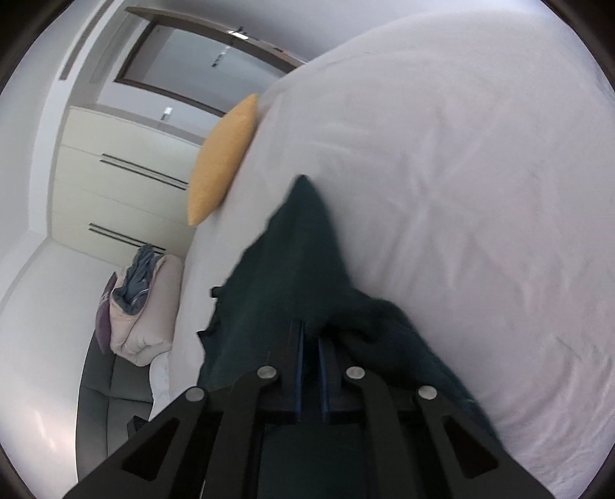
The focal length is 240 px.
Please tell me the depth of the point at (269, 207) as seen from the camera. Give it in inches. 11.2 inches
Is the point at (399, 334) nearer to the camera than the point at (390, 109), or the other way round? the point at (399, 334)
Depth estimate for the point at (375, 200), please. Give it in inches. 5.1 inches
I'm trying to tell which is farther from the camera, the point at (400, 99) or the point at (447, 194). the point at (400, 99)
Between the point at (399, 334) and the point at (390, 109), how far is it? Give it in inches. 5.8 inches
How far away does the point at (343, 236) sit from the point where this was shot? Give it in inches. 5.8 inches
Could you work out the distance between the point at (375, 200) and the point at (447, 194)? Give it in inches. 1.8 inches
